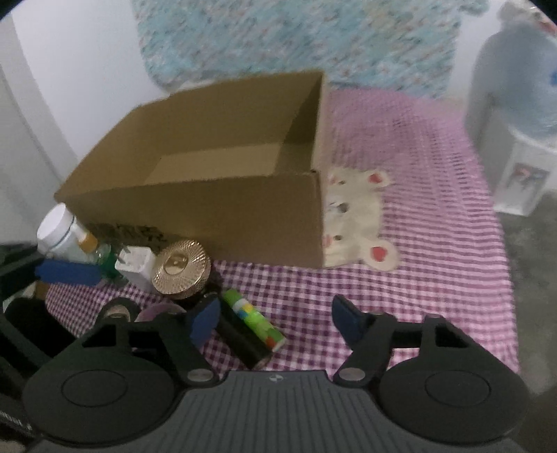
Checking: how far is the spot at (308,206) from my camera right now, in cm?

16.5

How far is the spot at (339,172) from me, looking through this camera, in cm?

29.6

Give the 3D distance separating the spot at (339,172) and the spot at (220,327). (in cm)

21.6

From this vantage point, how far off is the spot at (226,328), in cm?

19.0

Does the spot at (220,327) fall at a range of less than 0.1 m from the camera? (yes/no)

No

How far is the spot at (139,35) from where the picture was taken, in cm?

72.0

